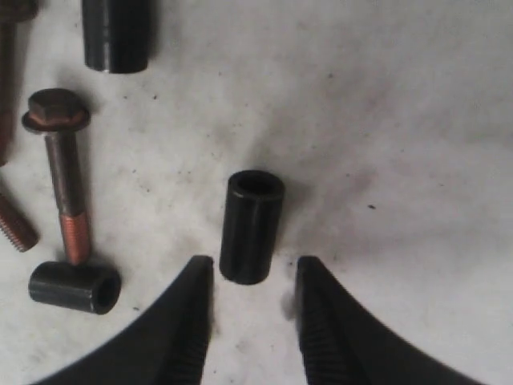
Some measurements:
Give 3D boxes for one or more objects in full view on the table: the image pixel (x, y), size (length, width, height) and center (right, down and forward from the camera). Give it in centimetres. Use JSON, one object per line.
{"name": "rusty metal bolt", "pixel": [58, 114], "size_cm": [7.2, 1.7, 1.7], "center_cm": [-7.0, -0.2, 14.7]}

